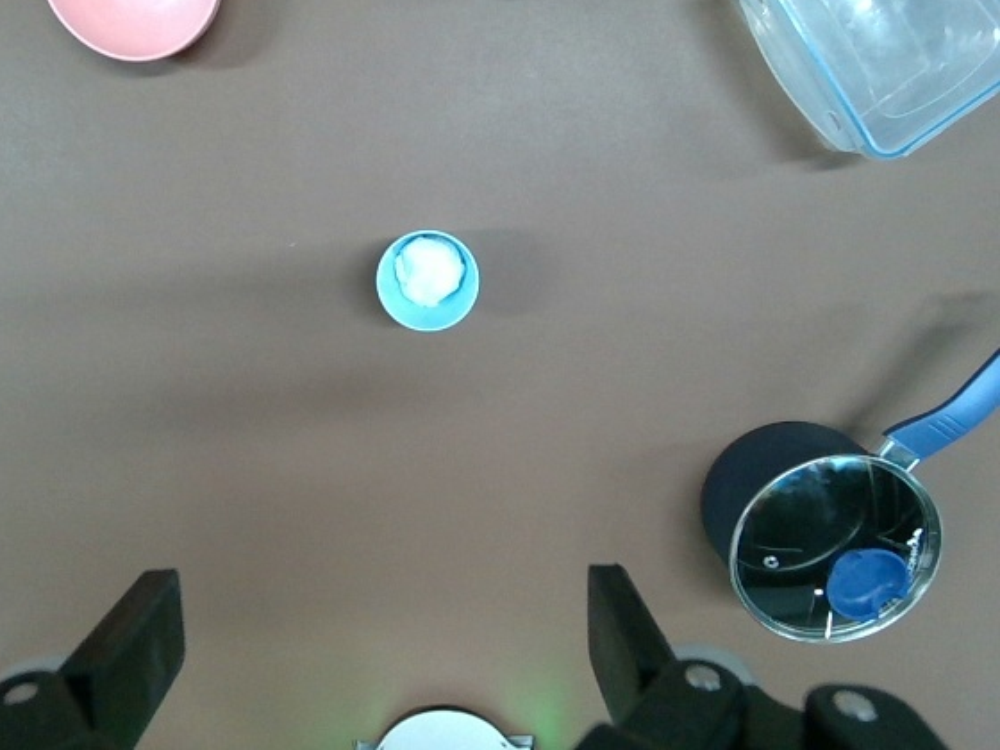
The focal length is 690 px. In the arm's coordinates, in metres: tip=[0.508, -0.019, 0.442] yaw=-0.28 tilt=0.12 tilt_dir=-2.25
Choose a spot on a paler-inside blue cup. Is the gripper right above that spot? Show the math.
Paler-inside blue cup: at (429, 279)
Going straight down, the gripper lands at: (437, 283)
Offset right in the image ≈ -0.007 m
Offset up in the image ≈ 0.004 m
Image right, in the arm's axes = (cos(yaw), sin(yaw)) = (cos(-0.28), sin(-0.28)) = (0.961, -0.276)
Image up, in the arm's axes = (-sin(yaw), cos(yaw)) = (0.276, 0.961)
Move = offset right × image right + offset up × image up = -0.007 × (0.961, -0.276) + 0.004 × (0.276, 0.961) = (-0.006, 0.006) m
Target = tip + move = (0.508, -0.019) + (-0.006, 0.006) = (0.502, -0.013) m
Distance to move = √((-0.006)² + 0.006²) = 0.008 m
Lined up (within 0.02 m)? 0.008 < 0.02, so yes
